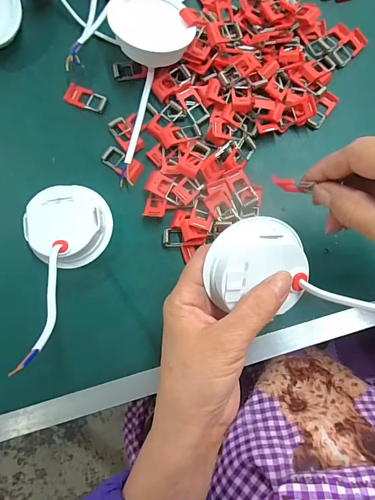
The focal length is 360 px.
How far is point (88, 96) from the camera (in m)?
0.326
